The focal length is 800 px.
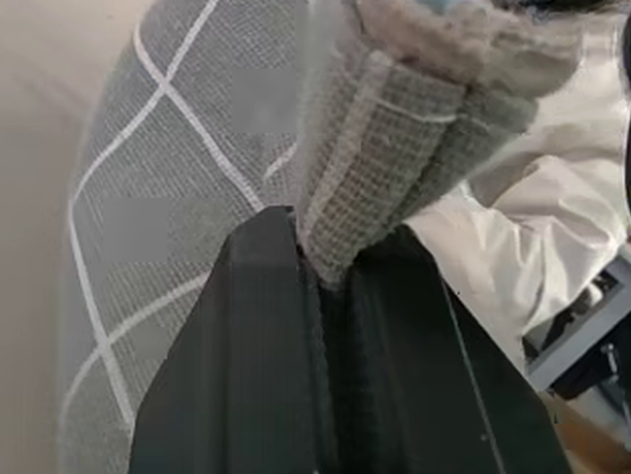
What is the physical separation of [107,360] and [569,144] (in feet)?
2.952

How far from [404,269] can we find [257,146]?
62 millimetres

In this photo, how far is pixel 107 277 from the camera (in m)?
0.148

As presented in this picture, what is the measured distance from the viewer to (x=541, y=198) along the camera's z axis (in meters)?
0.948

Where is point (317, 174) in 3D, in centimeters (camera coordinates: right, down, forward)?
(0.0, -0.6, 7.2)

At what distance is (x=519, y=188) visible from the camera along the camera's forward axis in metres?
0.959

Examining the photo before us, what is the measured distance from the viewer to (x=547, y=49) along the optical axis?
65mm

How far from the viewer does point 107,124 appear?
0.531ft

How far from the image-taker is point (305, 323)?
0.220 feet

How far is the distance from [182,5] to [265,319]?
10.2 cm

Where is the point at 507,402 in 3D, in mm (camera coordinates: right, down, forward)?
(15, 13, 67)

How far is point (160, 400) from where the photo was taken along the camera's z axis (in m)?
0.067

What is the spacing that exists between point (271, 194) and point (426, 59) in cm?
6.1

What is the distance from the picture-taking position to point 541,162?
0.961 meters

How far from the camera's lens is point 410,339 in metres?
0.068

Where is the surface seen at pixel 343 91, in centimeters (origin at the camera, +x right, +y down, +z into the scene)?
(0.2, -1.2, 6.7)
